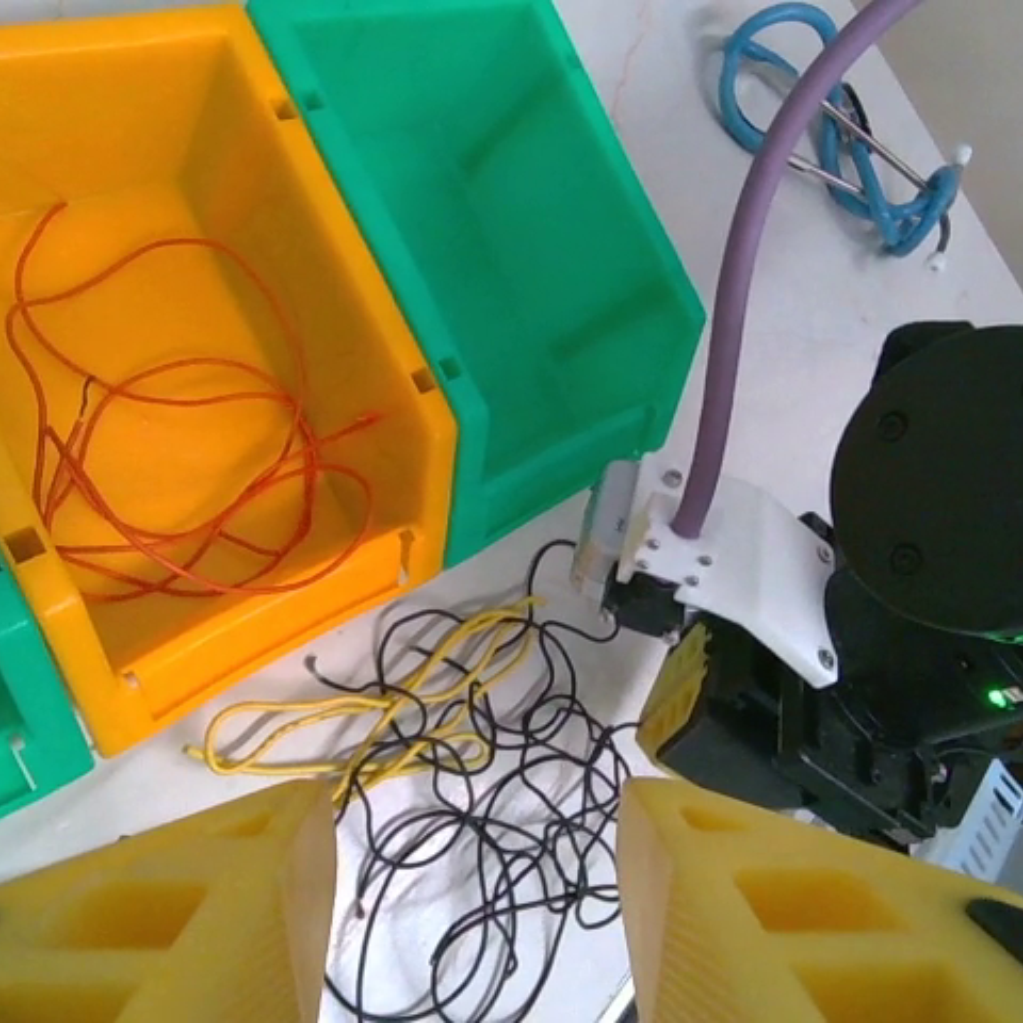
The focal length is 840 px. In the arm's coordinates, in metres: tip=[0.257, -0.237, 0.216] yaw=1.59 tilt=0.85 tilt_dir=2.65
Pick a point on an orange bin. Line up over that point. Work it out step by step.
Orange bin: pixel (354, 301)
Spot straight below the gripper: (166, 771)
Gap right in the image ≈ 0.030 m
Gap up in the image ≈ 0.132 m
Image right, in the arm's axes = (cos(yaw), sin(yaw)) = (cos(1.59), sin(1.59)) = (-0.019, 1.000)
Image up, in the arm's axes = (-sin(yaw), cos(yaw)) = (-1.000, -0.019)
Move = gap right · image right + gap up · image up = 0.030 · (-0.019, 1.000) + 0.132 · (-1.000, -0.019) = (-0.133, 0.027) m
Target = tip + move = (0.257, -0.237) + (-0.133, 0.027) = (0.124, -0.210) m
Length of the move = √((-0.133)² + 0.027²) = 0.136 m
Lined up to begin with (within 0.02 m)? 0.136 ≥ 0.02, so no
